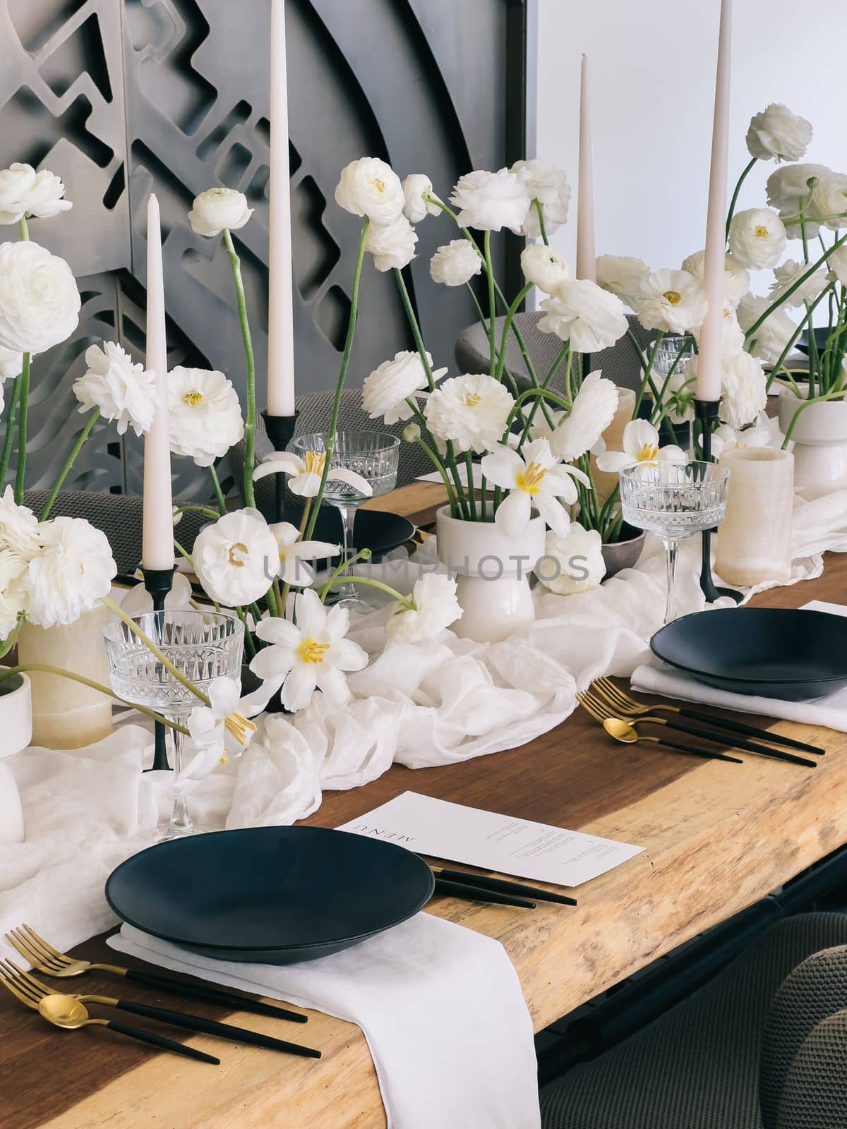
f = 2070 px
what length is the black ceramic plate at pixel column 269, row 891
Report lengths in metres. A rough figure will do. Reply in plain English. close to 0.2 m
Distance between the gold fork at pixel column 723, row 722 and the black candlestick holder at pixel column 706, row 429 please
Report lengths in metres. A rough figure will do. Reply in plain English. I get 0.4 m.
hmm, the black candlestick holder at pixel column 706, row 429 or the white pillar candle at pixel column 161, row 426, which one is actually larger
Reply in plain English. Looks like the white pillar candle.
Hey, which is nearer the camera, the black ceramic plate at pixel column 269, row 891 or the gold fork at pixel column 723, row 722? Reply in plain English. It looks like the black ceramic plate is nearer.
